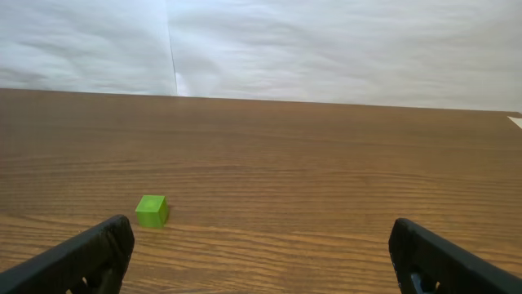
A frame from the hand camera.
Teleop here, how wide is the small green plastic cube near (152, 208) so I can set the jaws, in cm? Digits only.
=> 3.6
